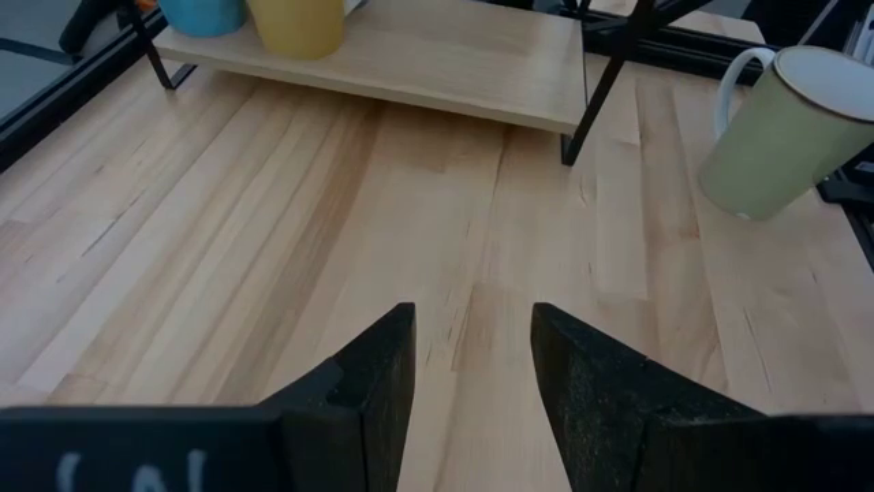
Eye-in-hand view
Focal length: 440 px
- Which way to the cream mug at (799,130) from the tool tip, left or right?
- right
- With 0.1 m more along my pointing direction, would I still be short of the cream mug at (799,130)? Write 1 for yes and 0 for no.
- 1
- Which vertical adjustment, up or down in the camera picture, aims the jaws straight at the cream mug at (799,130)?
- up
